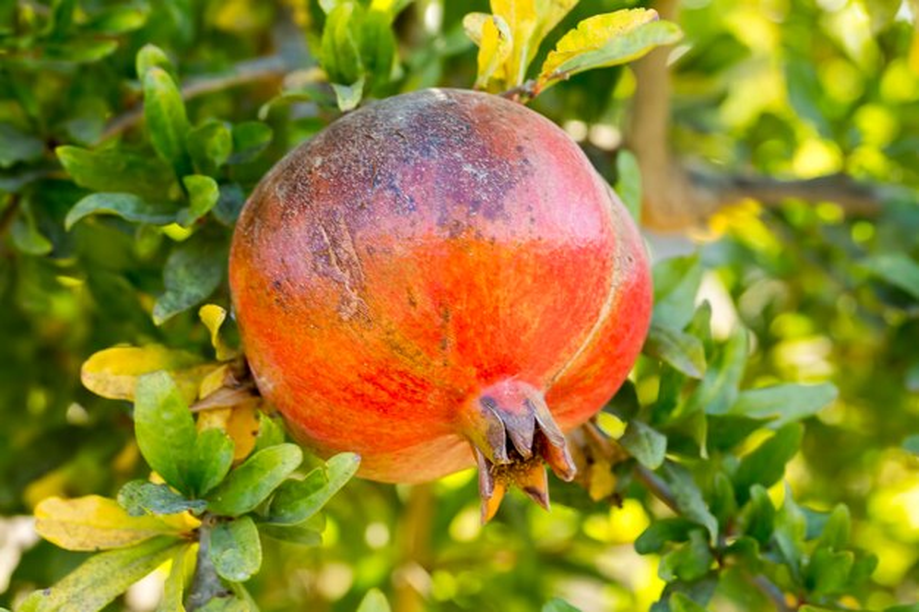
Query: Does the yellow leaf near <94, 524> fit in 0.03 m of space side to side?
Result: Yes
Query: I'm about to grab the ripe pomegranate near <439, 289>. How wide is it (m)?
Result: About 0.088 m.
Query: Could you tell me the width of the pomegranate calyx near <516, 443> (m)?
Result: Best guess: 0.025 m.
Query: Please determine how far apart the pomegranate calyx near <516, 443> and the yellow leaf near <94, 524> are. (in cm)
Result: ~9.9 cm
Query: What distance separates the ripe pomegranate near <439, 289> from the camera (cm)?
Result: Depth: 40.6 cm.
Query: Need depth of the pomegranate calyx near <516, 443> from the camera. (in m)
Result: Its depth is about 0.405 m.
